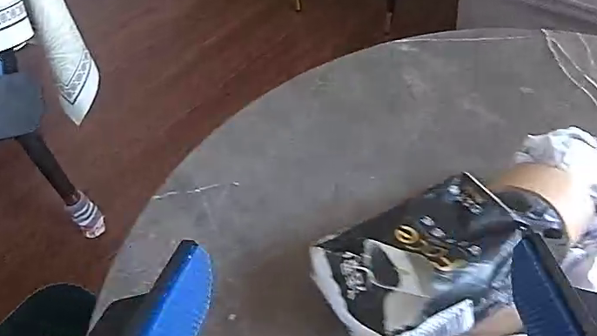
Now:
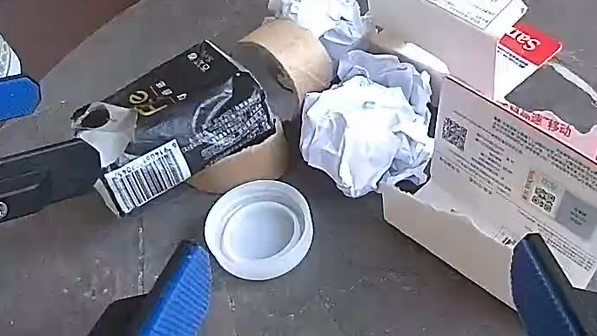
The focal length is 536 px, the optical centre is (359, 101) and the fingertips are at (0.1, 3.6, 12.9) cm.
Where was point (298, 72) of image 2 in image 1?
[575, 231]
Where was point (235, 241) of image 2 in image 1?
out of view
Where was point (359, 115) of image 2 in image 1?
out of view
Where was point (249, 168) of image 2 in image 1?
[507, 321]
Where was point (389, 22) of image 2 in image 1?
out of view
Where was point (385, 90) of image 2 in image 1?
out of view
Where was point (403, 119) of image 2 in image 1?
out of view
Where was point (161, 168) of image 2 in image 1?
[450, 327]
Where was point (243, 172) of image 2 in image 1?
[502, 325]
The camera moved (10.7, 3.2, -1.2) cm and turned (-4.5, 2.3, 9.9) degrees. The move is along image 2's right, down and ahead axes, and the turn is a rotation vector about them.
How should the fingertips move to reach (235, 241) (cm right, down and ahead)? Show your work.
Match in image 1: out of view, so can't triangulate
Depth ≈ 19.5 cm
Right of the camera ≈ -4.7 cm
Down from the camera ≈ 5.3 cm
Offset = (right, down, depth) − fingertips = (-4.7, 5.3, 19.5) − (0.1, 3.6, 12.9) = (-4.8, 1.7, 6.6) cm
If I closed now, would that point be between the fingertips? no
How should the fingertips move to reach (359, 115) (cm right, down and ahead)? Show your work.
Match in image 1: out of view, so can't triangulate
Depth ≈ 19.7 cm
Right of the camera = (x − centre x) × depth ÷ focal length = (359 − 359) × 19.7 ÷ 536 = 0.0 cm
Down from the camera = (y − centre y) × depth ÷ focal length = (115 − 101) × 19.7 ÷ 536 = 0.5 cm
Offset = (right, down, depth) − fingertips = (0.0, 0.5, 19.7) − (0.1, 3.6, 12.9) = (-0.1, -3.1, 6.8) cm
If I closed now, would that point be between the fingertips? no
